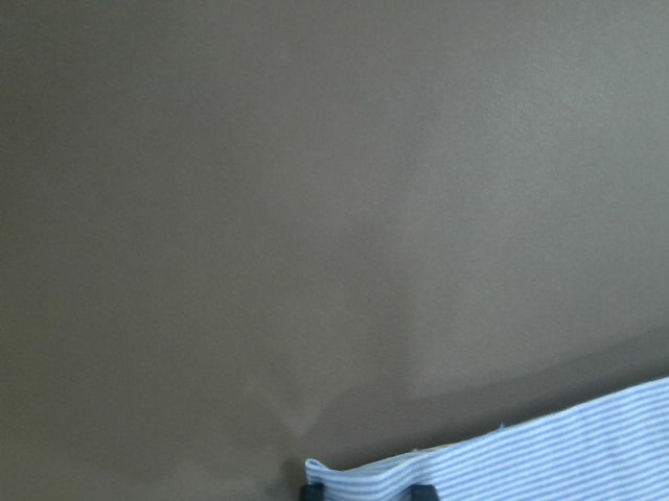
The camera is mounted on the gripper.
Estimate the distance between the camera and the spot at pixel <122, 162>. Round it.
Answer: Roughly 0.14 metres.
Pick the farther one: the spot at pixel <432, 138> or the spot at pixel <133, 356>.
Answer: The spot at pixel <432, 138>.
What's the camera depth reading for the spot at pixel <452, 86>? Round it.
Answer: Roughly 0.16 metres.
